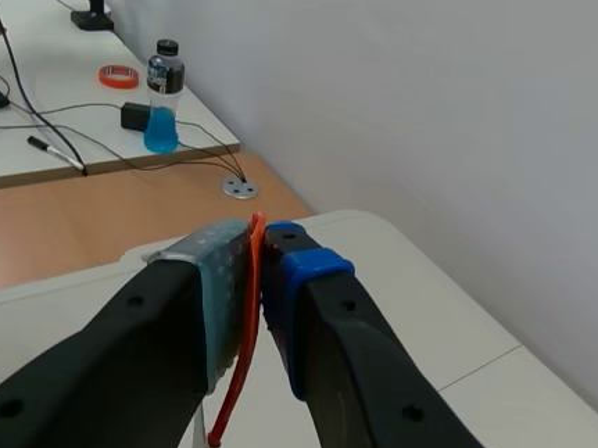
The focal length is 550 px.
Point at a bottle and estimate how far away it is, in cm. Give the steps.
Position in the image: (165, 67)
Endpoints: (162, 153), (167, 39)
Apparent size = √((167 − 162)² + (153 − 39)²) = 114 px
Physical size ≈ 22.5 cm
Distance = focal length × physical size ÷ apparent size = 550 × 22.5 ÷ 114 = 108.6 cm
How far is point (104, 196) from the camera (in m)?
0.971
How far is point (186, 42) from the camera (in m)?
1.325
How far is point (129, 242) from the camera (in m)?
0.894
